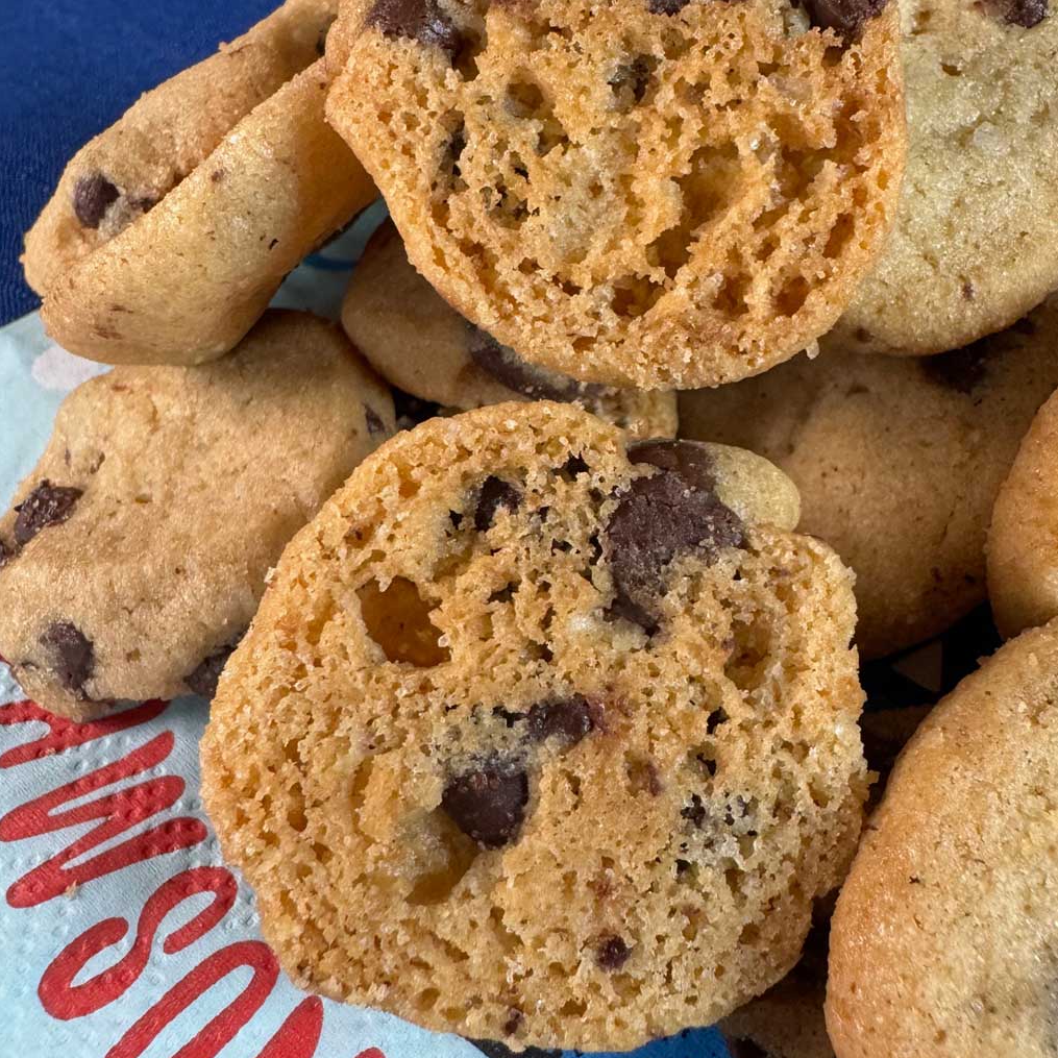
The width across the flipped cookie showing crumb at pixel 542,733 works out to 4 cm.
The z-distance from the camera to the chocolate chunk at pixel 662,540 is 10 cm.
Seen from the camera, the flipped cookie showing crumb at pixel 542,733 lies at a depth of 10 cm.
